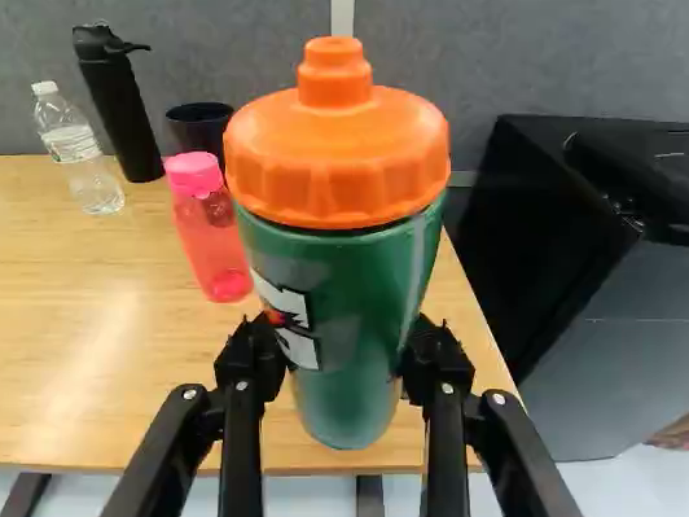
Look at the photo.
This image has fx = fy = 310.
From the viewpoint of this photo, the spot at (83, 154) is 469 mm away.
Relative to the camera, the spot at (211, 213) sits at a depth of 317 mm.
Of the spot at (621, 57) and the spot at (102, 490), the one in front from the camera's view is the spot at (621, 57).
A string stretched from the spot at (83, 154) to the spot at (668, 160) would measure 847 mm.
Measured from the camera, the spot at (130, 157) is 584 mm away.
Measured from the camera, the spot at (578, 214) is 450 mm away.
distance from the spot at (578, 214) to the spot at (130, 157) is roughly 773 mm
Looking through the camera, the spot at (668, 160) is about 411 mm away.
